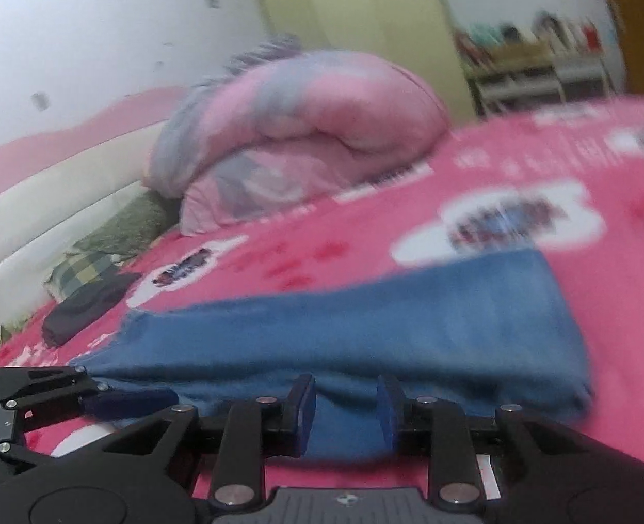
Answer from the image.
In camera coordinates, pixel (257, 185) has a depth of 0.86 m.
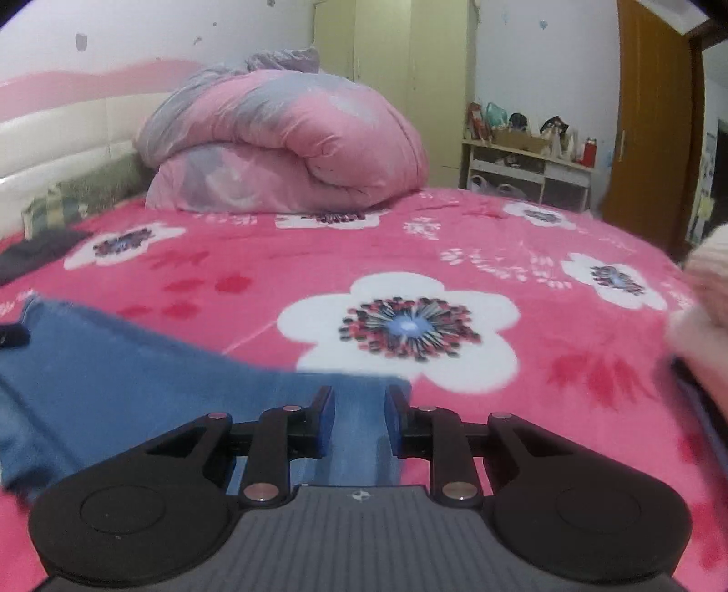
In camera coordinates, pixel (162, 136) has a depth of 0.71 m.
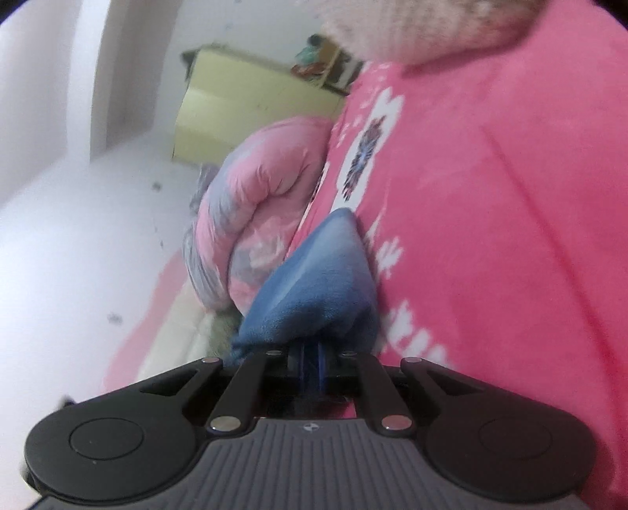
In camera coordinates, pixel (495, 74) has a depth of 0.12 m.
